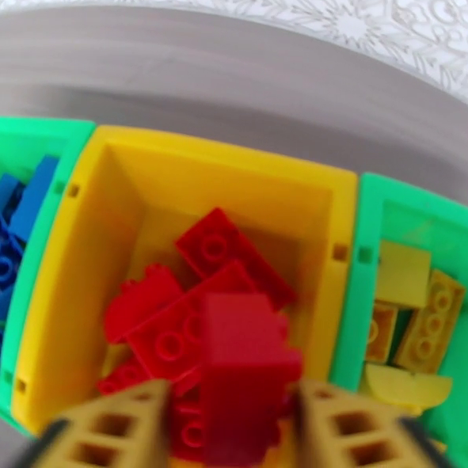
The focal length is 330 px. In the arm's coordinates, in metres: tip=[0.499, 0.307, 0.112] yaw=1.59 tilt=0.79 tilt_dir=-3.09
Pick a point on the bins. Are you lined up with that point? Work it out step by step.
Bins: pixel (223, 150)
Going straight down, the gripper lands at: (244, 395)
Offset right in the image ≈ -0.008 m
Offset up in the image ≈ 0.092 m
Image right, in the arm's axes = (cos(yaw), sin(yaw)) = (cos(1.59), sin(1.59)) = (-0.019, 1.000)
Image up, in the arm's axes = (-sin(yaw), cos(yaw)) = (-1.000, -0.019)
Move = offset right × image right + offset up × image up = -0.008 × (-0.019, 1.000) + 0.092 × (-1.000, -0.019) = (-0.092, -0.010) m
New position = tip + move = (0.499, 0.307) + (-0.092, -0.010) = (0.407, 0.297) m
Distance to move = √((-0.092)² + (-0.010)²) = 0.093 m
Lined up (within 0.02 m)? 0.093 ≥ 0.02, so no
